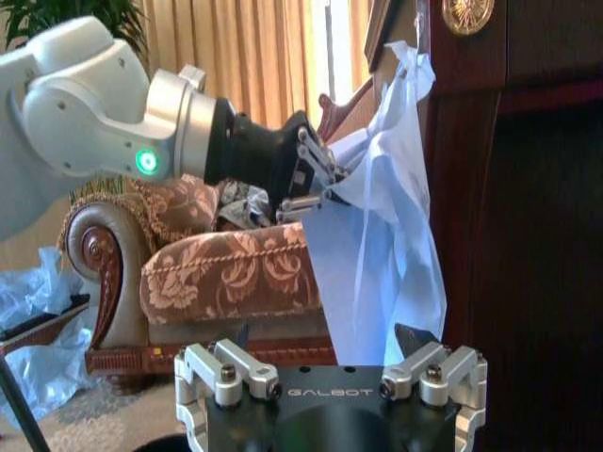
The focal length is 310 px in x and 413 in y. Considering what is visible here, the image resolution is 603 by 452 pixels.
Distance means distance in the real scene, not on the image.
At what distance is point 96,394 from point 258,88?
199.8 centimetres

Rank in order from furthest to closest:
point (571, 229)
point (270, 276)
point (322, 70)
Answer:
point (322, 70) → point (270, 276) → point (571, 229)

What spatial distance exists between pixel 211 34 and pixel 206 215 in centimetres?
172.9

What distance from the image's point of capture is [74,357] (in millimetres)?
1403

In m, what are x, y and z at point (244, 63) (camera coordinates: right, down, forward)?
(-0.505, -1.071, 2.582)

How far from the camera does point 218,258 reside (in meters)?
1.087

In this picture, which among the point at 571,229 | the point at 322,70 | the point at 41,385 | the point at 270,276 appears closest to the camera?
the point at 571,229

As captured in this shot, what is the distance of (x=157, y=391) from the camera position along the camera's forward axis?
1275mm

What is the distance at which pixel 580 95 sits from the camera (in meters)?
0.278

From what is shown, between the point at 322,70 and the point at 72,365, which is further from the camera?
the point at 322,70

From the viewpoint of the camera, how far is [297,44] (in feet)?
8.113

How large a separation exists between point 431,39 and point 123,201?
121.7cm

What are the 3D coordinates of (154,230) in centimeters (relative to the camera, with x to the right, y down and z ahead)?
(-58.3, -0.8, 119.6)

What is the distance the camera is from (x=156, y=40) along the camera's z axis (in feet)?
8.628

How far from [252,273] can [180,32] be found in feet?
7.381

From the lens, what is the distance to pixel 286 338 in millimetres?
1153

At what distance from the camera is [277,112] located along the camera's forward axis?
2600mm

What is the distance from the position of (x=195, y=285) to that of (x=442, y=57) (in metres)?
0.986

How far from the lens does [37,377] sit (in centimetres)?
128.5

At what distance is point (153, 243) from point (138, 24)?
1624 mm

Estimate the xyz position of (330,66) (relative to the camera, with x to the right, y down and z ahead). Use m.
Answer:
(0.213, -1.035, 2.542)

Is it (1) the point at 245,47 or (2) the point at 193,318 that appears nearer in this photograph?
(2) the point at 193,318

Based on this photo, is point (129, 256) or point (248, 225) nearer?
point (129, 256)
